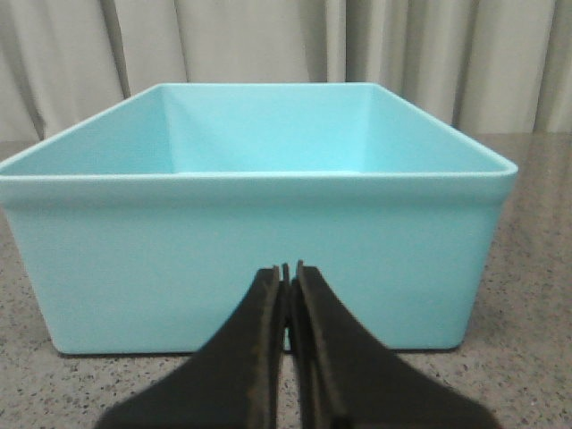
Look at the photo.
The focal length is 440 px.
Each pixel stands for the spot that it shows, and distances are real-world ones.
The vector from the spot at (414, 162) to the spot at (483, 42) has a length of 44.5 centimeters.
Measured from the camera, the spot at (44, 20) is 60.9 centimeters away.
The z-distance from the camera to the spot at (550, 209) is 41.3 centimeters.
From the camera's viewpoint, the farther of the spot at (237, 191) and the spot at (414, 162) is the spot at (414, 162).
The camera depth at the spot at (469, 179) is 19.0 centimeters.
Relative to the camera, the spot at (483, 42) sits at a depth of 66.7 centimeters.
